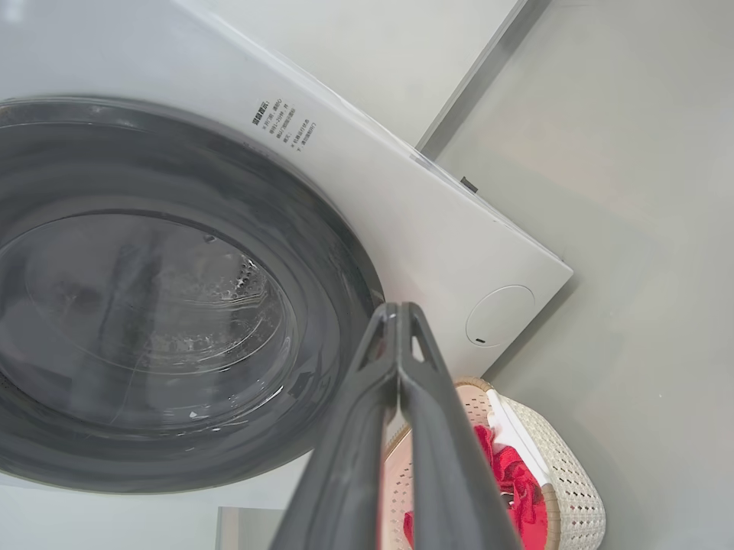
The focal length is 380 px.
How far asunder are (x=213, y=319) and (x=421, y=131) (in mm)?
808

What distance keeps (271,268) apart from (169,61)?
0.191m

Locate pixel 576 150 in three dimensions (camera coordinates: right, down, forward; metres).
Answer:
(0.384, -0.231, 0.670)

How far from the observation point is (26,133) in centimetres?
30.6

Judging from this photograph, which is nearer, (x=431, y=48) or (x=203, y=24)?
(x=203, y=24)

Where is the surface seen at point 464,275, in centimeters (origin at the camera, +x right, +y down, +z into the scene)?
(12.6, -0.1, 47.8)

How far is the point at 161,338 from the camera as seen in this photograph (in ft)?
1.592

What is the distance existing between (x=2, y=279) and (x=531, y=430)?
54.7cm

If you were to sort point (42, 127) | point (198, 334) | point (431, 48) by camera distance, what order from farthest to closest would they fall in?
point (431, 48) > point (198, 334) > point (42, 127)

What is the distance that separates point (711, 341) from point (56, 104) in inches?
25.18

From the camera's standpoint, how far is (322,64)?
0.938 meters

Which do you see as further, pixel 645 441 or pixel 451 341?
pixel 451 341

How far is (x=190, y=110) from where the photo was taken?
0.339 meters

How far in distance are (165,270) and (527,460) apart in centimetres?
43.2

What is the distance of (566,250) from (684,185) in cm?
18.0

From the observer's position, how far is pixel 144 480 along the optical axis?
20.07 inches

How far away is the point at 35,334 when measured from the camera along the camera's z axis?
0.429 m

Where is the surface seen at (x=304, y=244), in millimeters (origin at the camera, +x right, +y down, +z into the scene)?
(-61, -31, 393)

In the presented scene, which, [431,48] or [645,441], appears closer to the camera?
[645,441]

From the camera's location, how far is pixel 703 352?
36.8 centimetres

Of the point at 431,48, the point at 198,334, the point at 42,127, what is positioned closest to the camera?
the point at 42,127

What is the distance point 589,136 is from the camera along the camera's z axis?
25.84 inches

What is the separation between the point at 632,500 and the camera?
36.5 centimetres
